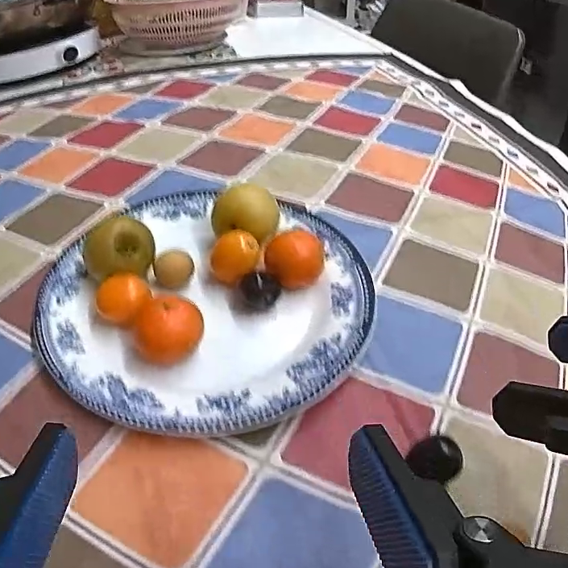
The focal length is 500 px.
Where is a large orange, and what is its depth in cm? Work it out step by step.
Position in the image: (167, 326)
Opposite edges: (134, 329), (203, 329)
Apparent size = 203 - 134 = 69 px
Real size ≈ 3.9 cm
Depth = focal length · real size / apparent size = 500 · 3.9 / 69 = 28.3 cm
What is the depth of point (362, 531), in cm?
21.1
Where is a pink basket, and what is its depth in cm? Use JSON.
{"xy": [176, 24], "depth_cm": 69.1}
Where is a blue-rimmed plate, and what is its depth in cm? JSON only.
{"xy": [256, 366], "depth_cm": 28.2}
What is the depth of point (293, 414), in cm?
26.1
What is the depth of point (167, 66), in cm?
71.4
